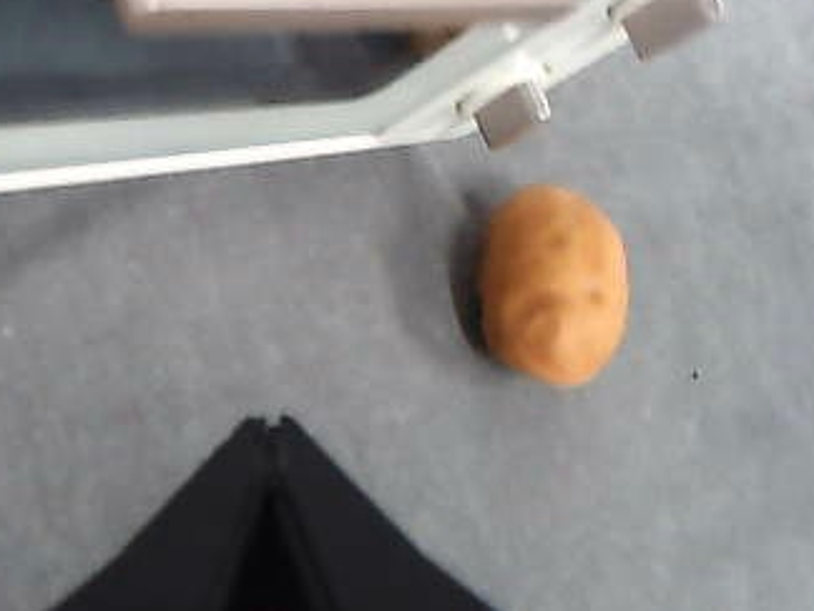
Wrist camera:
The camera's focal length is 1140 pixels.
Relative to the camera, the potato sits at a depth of 18.3 inches.
